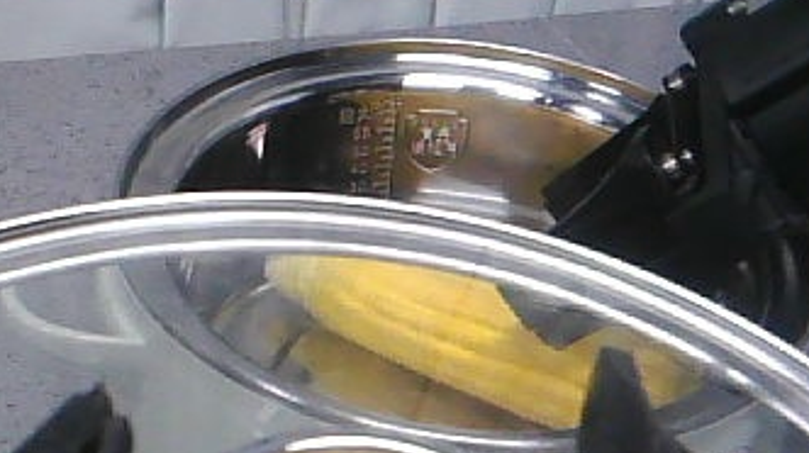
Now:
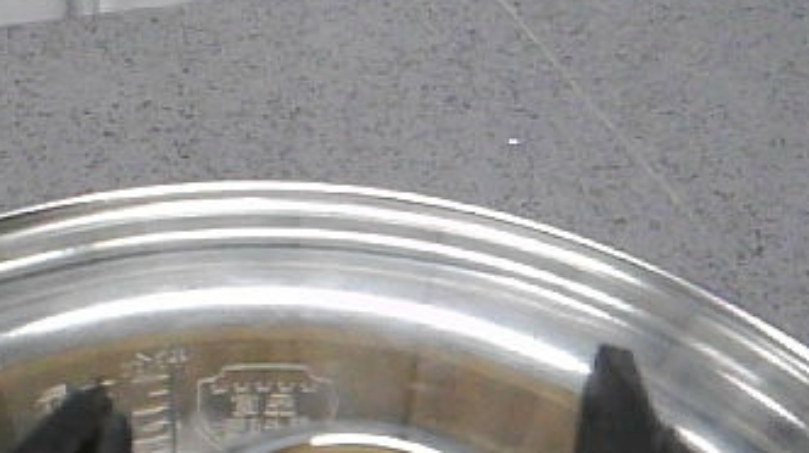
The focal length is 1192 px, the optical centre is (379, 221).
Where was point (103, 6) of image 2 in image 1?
[307, 29]
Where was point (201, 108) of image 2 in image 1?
hidden
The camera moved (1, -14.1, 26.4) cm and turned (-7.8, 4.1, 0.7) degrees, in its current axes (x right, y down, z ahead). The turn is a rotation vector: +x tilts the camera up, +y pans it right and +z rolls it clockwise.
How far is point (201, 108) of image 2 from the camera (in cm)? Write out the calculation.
Match in image 1: hidden, so can't triangulate
Depth ~ 46.8 cm
